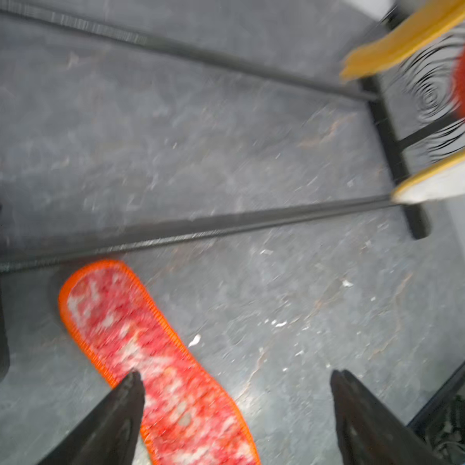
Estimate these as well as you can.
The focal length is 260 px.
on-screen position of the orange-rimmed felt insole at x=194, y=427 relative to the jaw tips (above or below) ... Below.
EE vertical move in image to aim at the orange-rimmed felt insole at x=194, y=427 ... Down.
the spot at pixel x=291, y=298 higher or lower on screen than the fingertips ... Higher.
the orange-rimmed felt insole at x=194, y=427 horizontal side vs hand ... Left.
